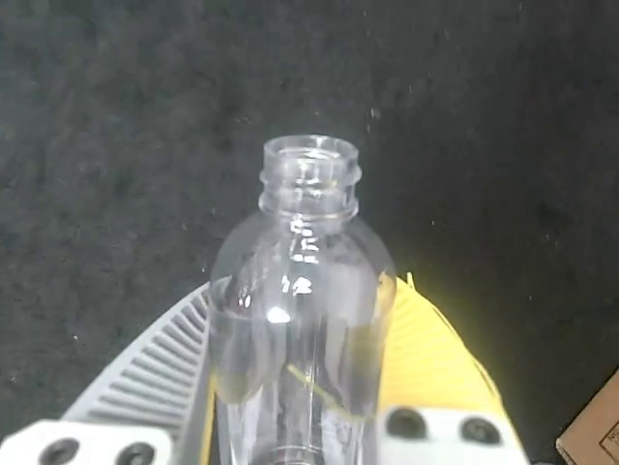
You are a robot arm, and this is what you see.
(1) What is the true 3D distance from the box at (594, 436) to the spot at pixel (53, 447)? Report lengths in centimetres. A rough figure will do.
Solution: 19 cm
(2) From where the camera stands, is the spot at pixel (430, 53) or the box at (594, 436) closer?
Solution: the spot at pixel (430, 53)
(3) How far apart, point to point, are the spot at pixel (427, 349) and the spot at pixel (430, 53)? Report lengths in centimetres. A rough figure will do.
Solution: 9 cm
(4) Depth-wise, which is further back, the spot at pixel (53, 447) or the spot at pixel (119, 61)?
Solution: the spot at pixel (119, 61)
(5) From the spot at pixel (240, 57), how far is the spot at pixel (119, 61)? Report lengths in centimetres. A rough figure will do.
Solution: 4 cm
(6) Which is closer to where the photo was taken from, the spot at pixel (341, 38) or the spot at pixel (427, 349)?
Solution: the spot at pixel (427, 349)
